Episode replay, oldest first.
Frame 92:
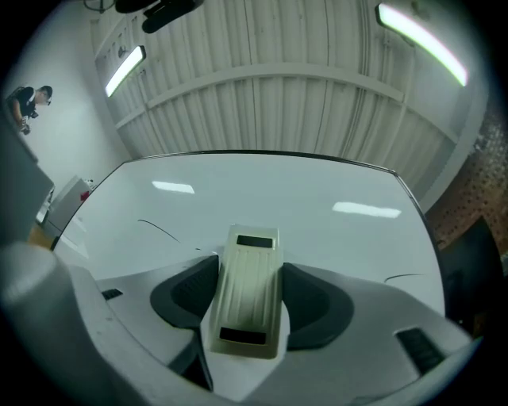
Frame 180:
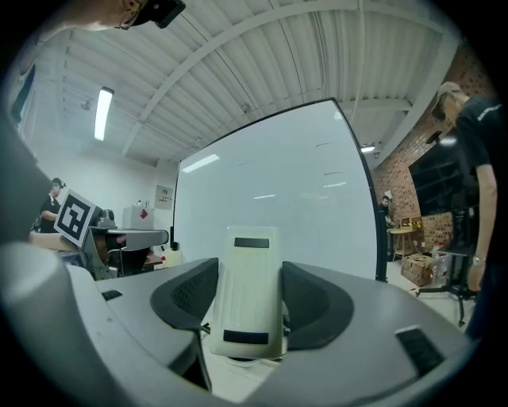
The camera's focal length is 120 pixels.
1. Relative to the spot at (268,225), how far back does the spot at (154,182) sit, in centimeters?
The spot at (154,182) sits 178.1 cm further back.
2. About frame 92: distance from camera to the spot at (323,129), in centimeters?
The spot at (323,129) sits about 104.3 cm away.
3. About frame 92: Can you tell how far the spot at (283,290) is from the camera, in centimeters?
8.3 cm, roughly.
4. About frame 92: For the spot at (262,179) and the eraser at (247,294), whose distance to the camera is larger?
The spot at (262,179) is farther.
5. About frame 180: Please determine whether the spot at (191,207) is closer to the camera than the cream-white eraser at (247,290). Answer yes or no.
No.
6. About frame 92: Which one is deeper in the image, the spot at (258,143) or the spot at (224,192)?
The spot at (258,143) is farther.
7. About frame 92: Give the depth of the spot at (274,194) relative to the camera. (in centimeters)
I'd estimate 18.4 cm.
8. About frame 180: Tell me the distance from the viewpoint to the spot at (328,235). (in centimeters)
The depth is 37.4 cm.
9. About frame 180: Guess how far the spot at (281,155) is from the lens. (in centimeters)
Looks like 50.1 cm.
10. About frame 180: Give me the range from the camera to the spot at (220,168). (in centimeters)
It's roughly 65.3 cm from the lens.
